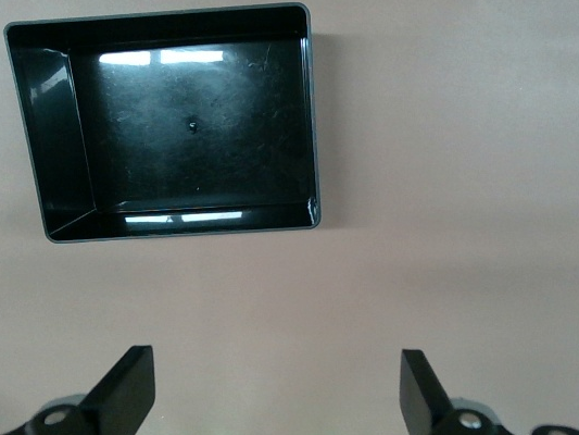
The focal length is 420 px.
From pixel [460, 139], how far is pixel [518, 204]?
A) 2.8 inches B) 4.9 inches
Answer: B
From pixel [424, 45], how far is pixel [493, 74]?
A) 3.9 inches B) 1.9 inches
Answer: A
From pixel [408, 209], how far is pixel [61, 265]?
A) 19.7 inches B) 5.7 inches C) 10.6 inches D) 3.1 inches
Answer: A
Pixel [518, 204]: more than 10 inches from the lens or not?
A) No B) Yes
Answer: B
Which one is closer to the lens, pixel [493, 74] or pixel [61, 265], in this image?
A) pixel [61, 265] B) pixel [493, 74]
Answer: B
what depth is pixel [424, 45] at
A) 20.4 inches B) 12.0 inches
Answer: A
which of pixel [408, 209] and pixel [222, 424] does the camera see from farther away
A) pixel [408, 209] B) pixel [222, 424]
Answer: B
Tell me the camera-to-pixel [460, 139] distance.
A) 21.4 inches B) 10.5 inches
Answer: A
